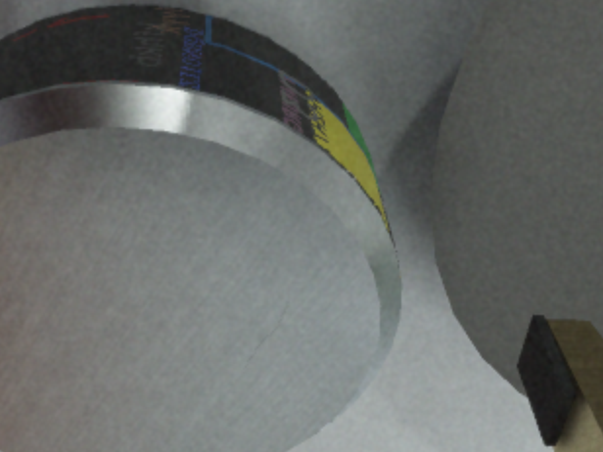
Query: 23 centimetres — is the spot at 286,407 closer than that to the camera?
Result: yes
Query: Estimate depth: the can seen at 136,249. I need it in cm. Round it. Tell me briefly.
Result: Somewhere near 11 centimetres.
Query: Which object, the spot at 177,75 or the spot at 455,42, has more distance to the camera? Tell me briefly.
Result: I think the spot at 455,42.
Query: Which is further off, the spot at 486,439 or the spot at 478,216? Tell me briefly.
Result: It's the spot at 486,439.
